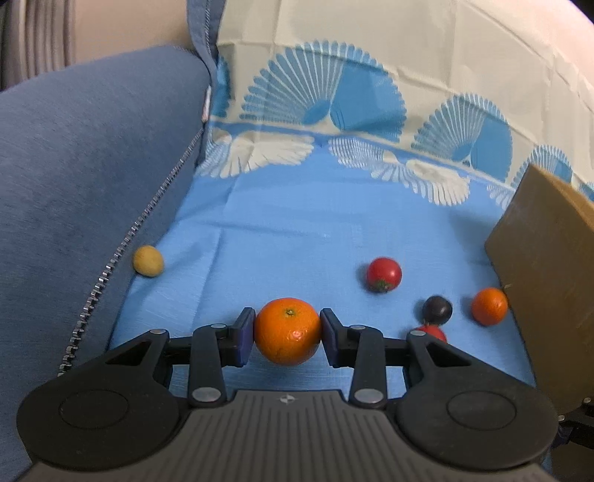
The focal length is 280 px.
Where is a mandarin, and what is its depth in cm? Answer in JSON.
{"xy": [288, 331], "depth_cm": 12.8}
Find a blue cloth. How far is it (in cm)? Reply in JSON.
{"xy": [297, 230], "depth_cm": 27.5}
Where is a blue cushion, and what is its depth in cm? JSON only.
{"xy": [82, 178], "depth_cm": 12.7}
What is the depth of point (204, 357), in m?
0.078
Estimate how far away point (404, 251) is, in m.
0.278
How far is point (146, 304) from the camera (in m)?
0.194
